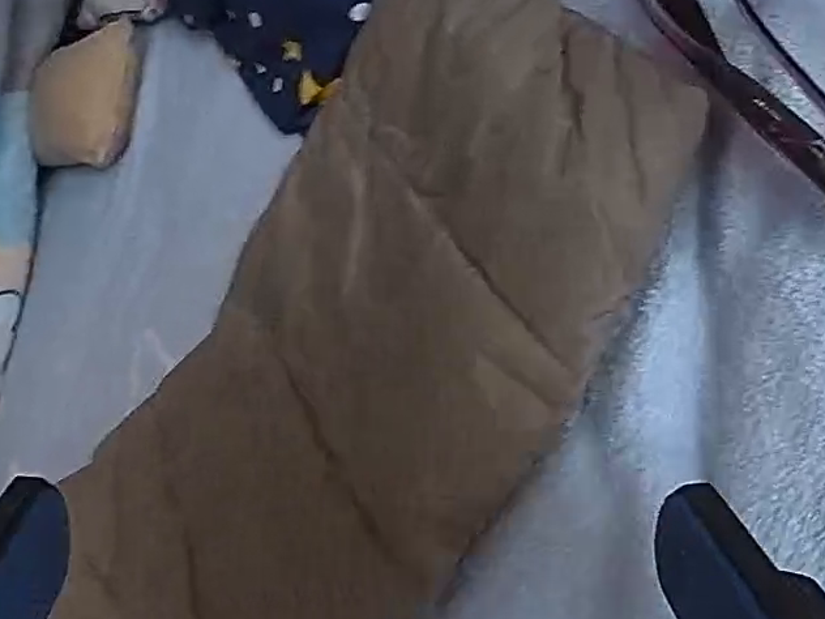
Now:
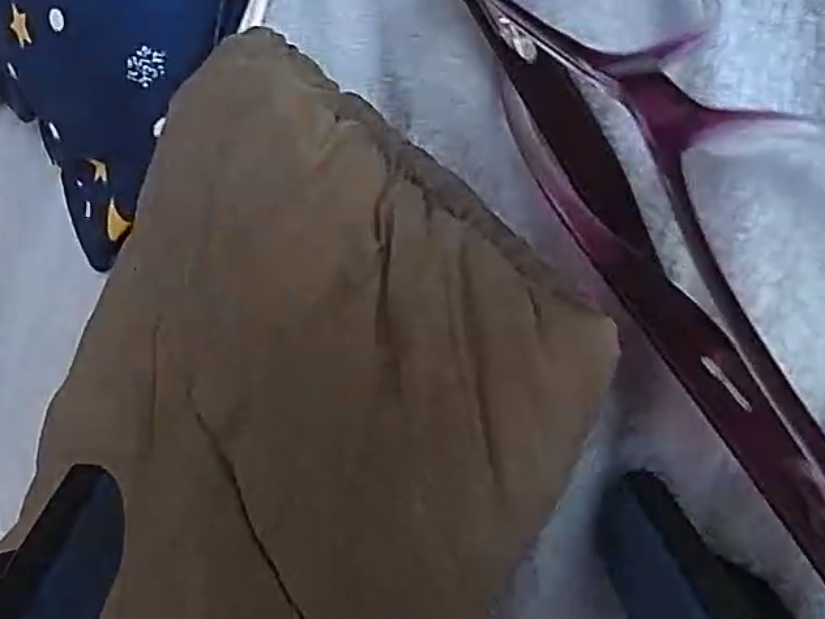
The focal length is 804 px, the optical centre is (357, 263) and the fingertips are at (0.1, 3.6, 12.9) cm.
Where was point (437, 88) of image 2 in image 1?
out of view
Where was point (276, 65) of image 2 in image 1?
out of view
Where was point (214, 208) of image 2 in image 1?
[432, 45]
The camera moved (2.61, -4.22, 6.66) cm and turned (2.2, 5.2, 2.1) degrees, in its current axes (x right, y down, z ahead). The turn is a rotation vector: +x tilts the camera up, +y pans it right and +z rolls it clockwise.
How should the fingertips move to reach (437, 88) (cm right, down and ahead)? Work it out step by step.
Match in image 1: out of view, so can't triangulate
Estimated depth ≈ 15.7 cm
Right of the camera = (x − centre x) × depth ÷ focal length = (437 − 357) × 15.7 ÷ 804 = 1.6 cm
Down from the camera = (y − centre y) × depth ÷ focal length = (88 − 263) × 15.7 ÷ 804 = -3.4 cm
From the fingertips = (right, down, depth) − fingertips = (1.6, -3.4, 15.7) − (0.1, 3.6, 12.9) = (1.5, -7.0, 2.8) cm
Between the fingers? no
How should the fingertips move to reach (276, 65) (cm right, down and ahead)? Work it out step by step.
Match in image 1: out of view, so can't triangulate
Estimated depth ≈ 15.3 cm
Right of the camera = (x − centre x) × depth ÷ focal length = (276 − 357) × 15.3 ÷ 804 = -1.5 cm
Down from the camera = (y − centre y) × depth ÷ focal length = (65 − 263) × 15.3 ÷ 804 = -3.8 cm
From the fingertips = (right, down, depth) − fingertips = (-1.5, -3.8, 15.3) − (0.1, 3.6, 12.9) = (-1.6, -7.4, 2.4) cm
Between the fingers? no
